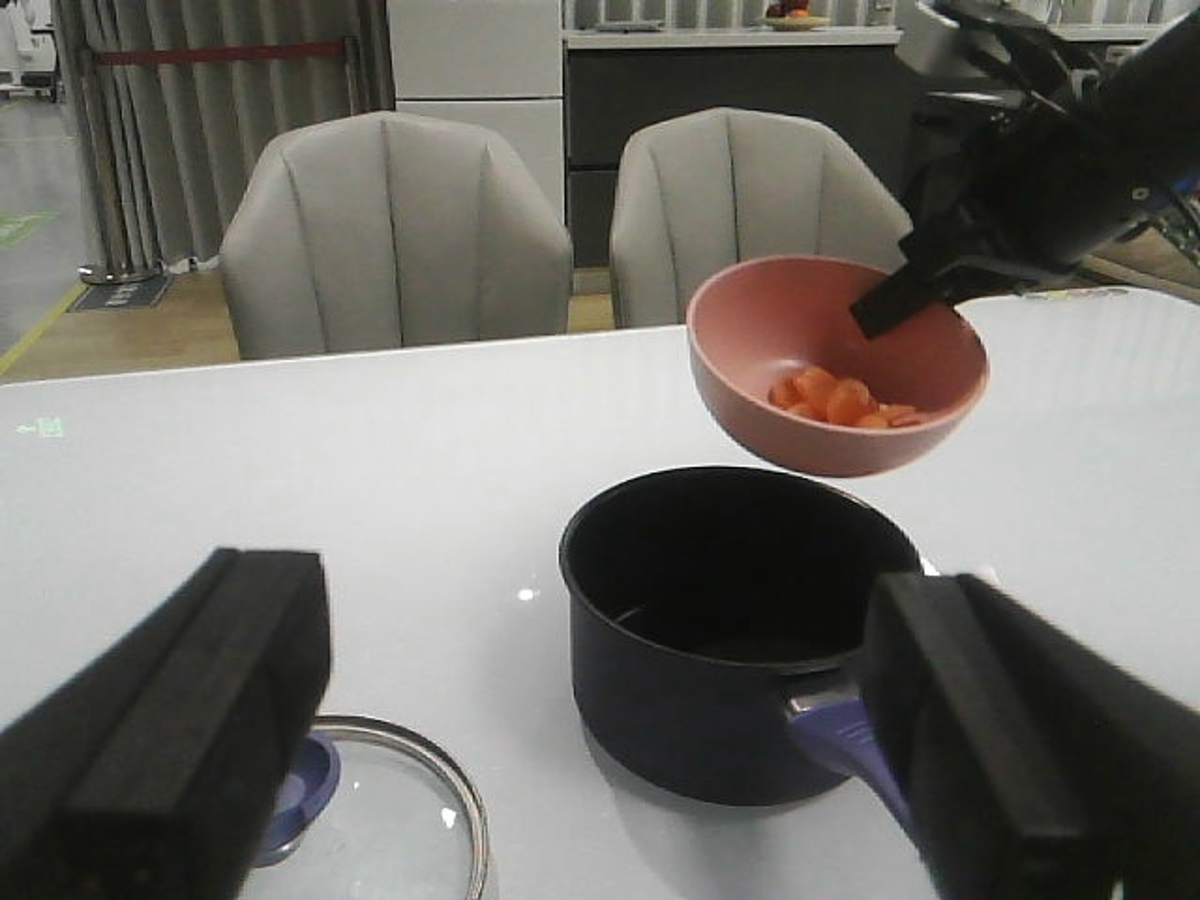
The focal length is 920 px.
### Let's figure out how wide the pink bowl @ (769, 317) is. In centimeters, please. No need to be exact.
Approx. 13 centimeters.

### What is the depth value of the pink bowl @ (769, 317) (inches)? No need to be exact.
Approx. 18 inches.

